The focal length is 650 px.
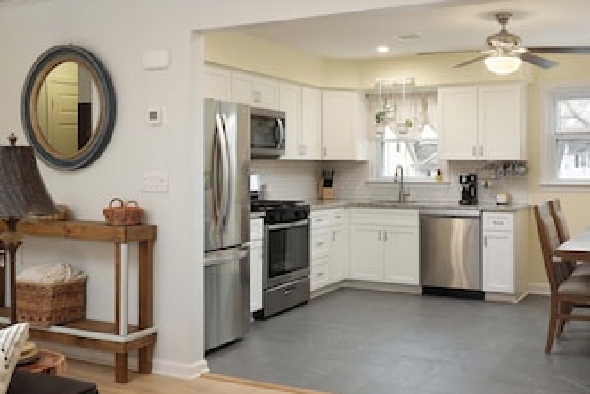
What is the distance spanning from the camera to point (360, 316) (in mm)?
5525

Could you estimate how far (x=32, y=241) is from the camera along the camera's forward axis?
15.4ft

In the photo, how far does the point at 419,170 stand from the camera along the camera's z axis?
7046 mm

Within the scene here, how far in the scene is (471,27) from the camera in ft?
17.1

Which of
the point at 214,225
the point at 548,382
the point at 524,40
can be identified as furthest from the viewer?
the point at 524,40

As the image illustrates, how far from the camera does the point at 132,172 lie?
166 inches

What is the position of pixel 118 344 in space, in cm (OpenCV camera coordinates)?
(-101, 85, 390)

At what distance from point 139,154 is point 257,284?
1694mm

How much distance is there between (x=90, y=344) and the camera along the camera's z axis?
4.04m

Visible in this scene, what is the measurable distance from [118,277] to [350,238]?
10.7 feet

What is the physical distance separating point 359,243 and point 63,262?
3116 mm

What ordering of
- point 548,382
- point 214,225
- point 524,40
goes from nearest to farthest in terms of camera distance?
1. point 548,382
2. point 214,225
3. point 524,40

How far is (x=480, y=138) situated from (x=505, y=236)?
1.04 metres

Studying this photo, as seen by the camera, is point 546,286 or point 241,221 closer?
point 241,221

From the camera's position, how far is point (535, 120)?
632 centimetres

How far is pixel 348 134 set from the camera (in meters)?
7.04

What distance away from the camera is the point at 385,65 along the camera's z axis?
6.91 m

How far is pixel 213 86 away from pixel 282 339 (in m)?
2.05

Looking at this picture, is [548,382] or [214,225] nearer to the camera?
[548,382]

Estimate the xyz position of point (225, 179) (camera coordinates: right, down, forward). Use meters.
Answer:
(-0.47, -0.13, 4.56)

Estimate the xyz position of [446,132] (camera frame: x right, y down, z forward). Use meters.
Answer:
(1.55, -0.65, 6.54)

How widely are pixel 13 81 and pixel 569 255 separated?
3.85m

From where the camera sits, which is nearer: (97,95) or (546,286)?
(97,95)
